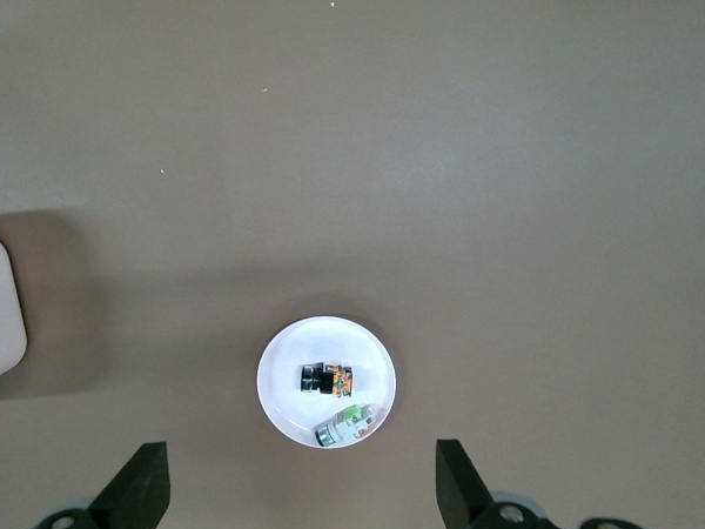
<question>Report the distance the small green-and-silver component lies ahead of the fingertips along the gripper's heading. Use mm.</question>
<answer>411 mm</answer>
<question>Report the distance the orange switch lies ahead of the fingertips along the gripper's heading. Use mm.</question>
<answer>415 mm</answer>
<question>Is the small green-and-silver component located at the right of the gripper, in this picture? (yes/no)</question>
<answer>yes</answer>
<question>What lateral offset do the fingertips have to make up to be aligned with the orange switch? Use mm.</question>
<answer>right: 12 mm</answer>
